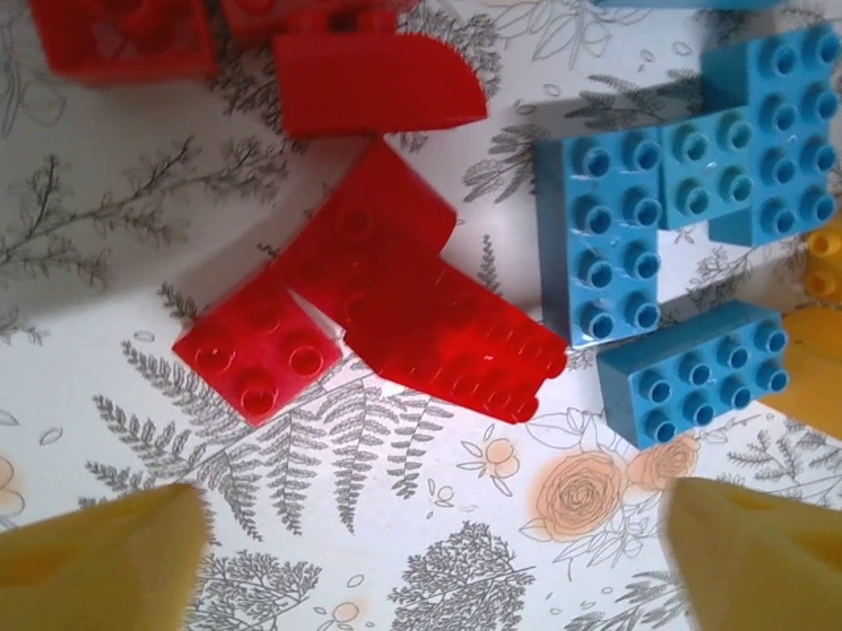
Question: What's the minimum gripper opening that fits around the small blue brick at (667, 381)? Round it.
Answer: ~4 cm.

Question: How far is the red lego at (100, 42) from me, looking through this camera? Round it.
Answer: ~11 cm.

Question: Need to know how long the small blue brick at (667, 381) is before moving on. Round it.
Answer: ~7 cm.

